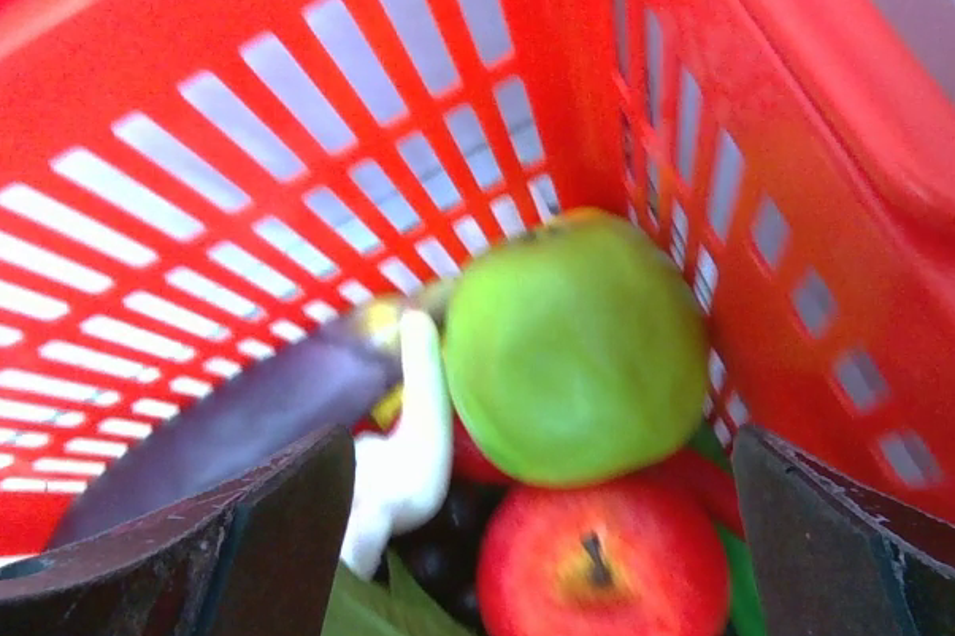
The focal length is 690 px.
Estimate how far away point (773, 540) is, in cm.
12.2
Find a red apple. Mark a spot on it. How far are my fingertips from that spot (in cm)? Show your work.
Where the fingertips would meet: pixel (543, 439), depth ≈ 14.9 cm
Red apple: pixel (602, 562), depth ≈ 19.3 cm
Forward = object depth - fingertip depth = 19.3 - 14.9 = 4.4 cm
Right of the fingertips ≈ 1.5 cm
Down from the fingertips ≈ 4.1 cm
Straight-line distance = sqrt(forward^2 + right^2 + down^2) = sqrt(4.4^2 + 1.5^2 + 4.1^2) = 6.2 cm
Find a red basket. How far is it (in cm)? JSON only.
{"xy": [218, 145], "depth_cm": 16.2}
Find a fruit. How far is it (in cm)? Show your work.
Pixel: (573, 314)
Edges: (456, 406), (694, 301)
Size in pixels = sqrt((694 - 456)^2 + (406 - 301)^2) = 260 px
Actual size ≈ 7.2 cm
Distance from the camera = focal length * actual size / size in pixels = 690 * 7.2 / 260 = 19.1 cm
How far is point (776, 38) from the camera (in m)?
0.09
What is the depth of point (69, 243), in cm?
16.8
